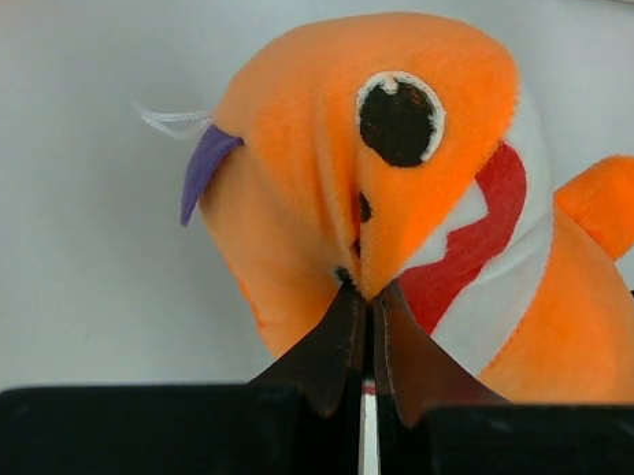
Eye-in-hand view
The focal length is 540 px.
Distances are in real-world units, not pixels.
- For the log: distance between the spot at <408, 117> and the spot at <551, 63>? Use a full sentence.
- The Euclidean distance from the spot at <408, 117> to the spot at <551, 63> measures 13.1in.
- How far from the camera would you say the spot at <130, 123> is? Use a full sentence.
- The z-distance from the camera to the spot at <130, 123> is 14.7in.
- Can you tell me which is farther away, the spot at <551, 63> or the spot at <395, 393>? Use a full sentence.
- Looking at the spot at <551, 63> and the spot at <395, 393>, the one further back is the spot at <551, 63>.
